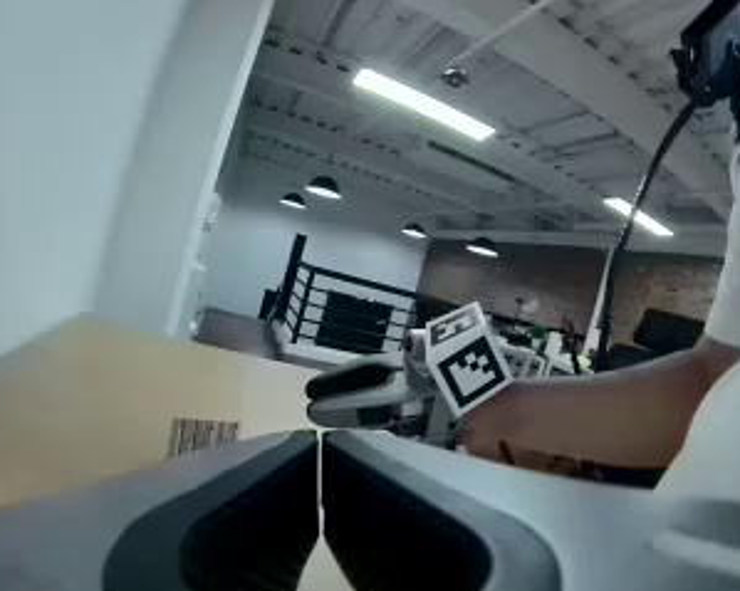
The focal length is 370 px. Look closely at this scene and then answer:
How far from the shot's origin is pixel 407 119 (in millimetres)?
3595

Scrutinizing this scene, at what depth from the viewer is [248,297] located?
156.03 inches

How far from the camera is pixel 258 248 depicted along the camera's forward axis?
389.0 centimetres

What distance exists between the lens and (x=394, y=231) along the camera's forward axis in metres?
4.33

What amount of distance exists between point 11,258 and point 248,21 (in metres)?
1.23

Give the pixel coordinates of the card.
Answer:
[206,436]

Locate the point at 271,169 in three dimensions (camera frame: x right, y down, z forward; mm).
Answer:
(-1053, -1361, 3773)

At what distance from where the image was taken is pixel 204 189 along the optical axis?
1208mm

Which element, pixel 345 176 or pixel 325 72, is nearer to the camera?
pixel 325 72

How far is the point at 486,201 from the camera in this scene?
438.8cm

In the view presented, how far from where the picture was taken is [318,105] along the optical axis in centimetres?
365.4

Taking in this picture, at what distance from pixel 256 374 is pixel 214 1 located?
1.36 m

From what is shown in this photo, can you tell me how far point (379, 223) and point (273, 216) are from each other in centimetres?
122.0

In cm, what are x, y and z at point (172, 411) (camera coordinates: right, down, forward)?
(-35.9, 22.8, 63.1)

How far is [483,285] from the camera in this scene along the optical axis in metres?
4.41

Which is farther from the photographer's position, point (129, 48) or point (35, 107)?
point (129, 48)

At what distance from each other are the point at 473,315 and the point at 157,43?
1124 millimetres

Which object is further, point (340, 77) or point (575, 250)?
point (575, 250)
